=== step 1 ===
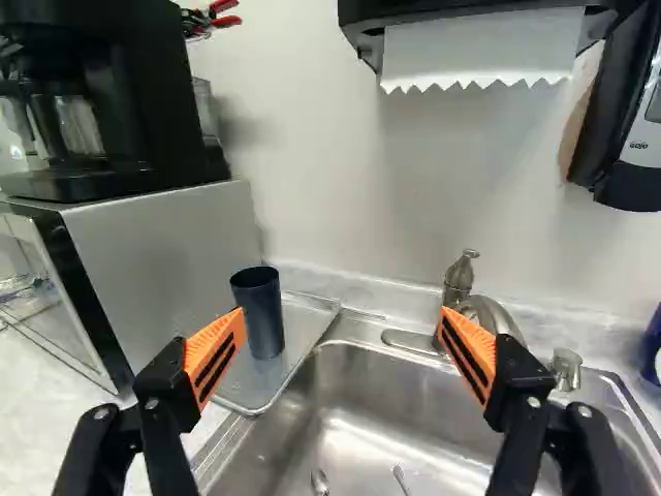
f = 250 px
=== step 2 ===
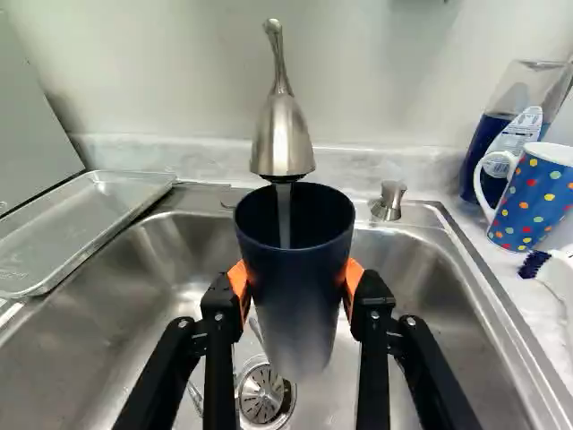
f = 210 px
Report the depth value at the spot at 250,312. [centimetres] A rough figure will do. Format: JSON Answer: {"value_cm": 47}
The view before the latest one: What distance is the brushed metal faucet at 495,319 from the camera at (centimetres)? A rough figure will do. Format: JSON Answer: {"value_cm": 29}
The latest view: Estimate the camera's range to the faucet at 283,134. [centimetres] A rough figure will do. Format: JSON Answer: {"value_cm": 16}
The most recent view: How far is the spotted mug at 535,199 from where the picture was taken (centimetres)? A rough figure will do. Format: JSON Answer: {"value_cm": 27}
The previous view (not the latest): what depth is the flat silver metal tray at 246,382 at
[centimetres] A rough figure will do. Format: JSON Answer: {"value_cm": 44}
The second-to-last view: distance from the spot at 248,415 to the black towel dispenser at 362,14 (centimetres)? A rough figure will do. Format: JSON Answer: {"value_cm": 57}
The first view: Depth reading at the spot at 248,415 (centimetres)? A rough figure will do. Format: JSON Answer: {"value_cm": 40}
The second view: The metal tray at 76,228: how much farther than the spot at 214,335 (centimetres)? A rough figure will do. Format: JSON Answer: {"value_cm": 25}
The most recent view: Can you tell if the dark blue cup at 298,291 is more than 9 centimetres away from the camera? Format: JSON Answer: {"value": true}
